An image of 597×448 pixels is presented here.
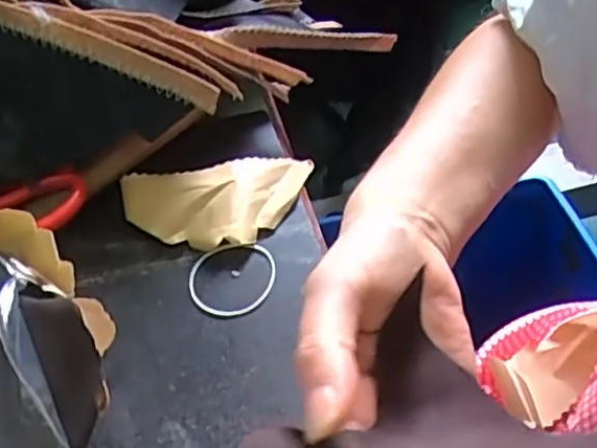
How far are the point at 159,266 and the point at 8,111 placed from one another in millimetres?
146

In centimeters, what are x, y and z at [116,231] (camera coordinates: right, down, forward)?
(-12.1, 0.5, 45.9)

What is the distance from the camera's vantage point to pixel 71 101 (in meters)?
0.453

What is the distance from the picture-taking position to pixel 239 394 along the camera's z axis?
1.241ft

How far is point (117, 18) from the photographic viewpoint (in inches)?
17.70

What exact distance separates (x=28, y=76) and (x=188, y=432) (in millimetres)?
250

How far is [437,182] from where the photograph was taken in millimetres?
315

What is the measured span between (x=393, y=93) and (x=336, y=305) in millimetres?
1285

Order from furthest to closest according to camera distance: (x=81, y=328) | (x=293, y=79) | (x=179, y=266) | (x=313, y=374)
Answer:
(x=293, y=79) → (x=179, y=266) → (x=81, y=328) → (x=313, y=374)

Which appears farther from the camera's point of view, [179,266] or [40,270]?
[179,266]

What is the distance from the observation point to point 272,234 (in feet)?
1.475

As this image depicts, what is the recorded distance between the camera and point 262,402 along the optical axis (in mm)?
374

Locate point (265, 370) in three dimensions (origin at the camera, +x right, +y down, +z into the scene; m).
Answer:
(-0.019, 0.083, 0.388)

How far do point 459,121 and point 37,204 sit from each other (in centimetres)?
27.3

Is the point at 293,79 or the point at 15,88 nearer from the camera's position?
the point at 15,88

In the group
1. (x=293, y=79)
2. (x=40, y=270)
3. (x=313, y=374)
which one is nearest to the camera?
(x=313, y=374)

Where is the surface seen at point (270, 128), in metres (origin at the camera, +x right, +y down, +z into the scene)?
(-0.022, -0.073, 0.524)

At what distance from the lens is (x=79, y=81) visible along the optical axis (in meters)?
0.447

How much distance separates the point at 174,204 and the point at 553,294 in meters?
0.569

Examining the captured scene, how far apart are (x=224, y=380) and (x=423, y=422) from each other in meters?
0.170

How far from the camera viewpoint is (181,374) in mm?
386

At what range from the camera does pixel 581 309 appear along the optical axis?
0.532m

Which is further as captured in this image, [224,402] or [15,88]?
[15,88]
